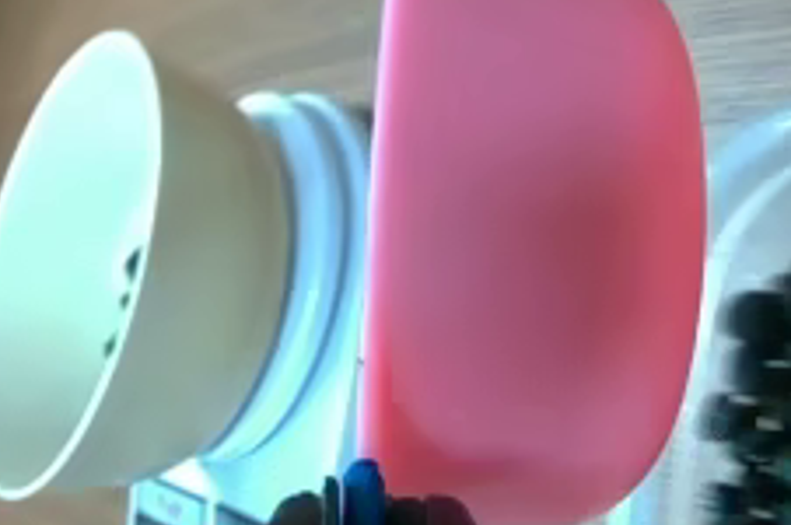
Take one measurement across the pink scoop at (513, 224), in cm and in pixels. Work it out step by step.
True size ≈ 3.7 cm
Opposite edges: (368, 217), (704, 234)
Apparent size = √((704 - 368)² + (234 - 217)²) = 336 px
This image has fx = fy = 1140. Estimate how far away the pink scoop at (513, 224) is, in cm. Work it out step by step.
Depth = focal length · true size / apparent size = 1140 · 3.7 / 336 = 12.6 cm
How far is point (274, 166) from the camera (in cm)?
40.0
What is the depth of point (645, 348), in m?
0.118
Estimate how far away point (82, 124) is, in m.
0.464
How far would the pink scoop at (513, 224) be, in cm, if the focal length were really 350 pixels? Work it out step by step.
Depth = focal length · true size / apparent size = 350 · 3.7 / 336 = 3.9 cm
